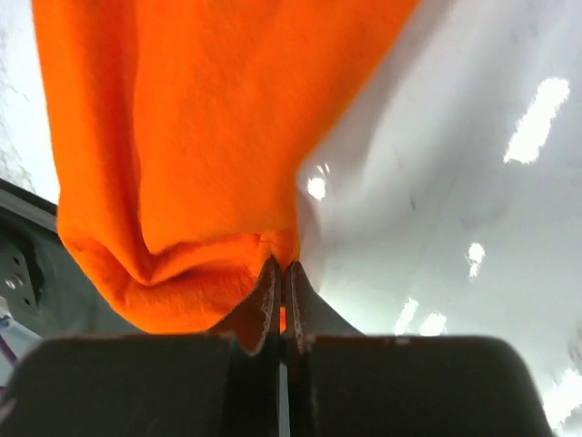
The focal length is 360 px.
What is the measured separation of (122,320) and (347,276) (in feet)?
0.556

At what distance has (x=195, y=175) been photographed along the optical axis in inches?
4.69

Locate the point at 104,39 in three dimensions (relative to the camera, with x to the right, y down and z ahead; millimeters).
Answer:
(-66, -64, 125)

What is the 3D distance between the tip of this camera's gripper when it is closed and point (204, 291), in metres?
0.041

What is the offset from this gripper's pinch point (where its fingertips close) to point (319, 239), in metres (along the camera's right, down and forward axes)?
(0.015, -0.012, 0.001)

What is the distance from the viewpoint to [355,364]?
32 mm

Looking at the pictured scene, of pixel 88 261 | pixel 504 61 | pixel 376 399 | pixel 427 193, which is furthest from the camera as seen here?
pixel 88 261

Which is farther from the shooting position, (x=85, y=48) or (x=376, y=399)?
(x=85, y=48)

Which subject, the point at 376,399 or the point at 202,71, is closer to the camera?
the point at 376,399

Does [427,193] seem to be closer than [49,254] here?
Yes

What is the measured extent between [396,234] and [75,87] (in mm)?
131

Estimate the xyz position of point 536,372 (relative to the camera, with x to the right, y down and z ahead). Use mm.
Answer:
(93, 58, 132)

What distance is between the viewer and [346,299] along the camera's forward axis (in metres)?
0.157

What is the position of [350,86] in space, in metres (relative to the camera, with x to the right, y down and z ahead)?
(0.019, -0.041, 0.108)

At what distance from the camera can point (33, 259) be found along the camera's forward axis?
25.3 cm

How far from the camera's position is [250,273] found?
6.18 inches

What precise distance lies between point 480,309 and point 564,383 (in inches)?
1.59

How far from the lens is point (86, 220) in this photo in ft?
0.507

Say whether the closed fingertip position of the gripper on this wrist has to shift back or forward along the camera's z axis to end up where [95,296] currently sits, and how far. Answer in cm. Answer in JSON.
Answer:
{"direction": "forward", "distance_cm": 9.3}

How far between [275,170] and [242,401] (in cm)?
8.3

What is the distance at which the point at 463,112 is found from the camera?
10.8 cm

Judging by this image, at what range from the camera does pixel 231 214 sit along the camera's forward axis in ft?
0.405

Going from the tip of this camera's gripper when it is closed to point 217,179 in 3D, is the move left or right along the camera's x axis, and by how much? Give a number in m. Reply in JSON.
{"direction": "left", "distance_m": 0.022}

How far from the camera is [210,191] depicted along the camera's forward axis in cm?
12.0

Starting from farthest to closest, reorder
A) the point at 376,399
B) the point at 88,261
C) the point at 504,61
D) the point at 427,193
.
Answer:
the point at 88,261 > the point at 427,193 > the point at 504,61 > the point at 376,399
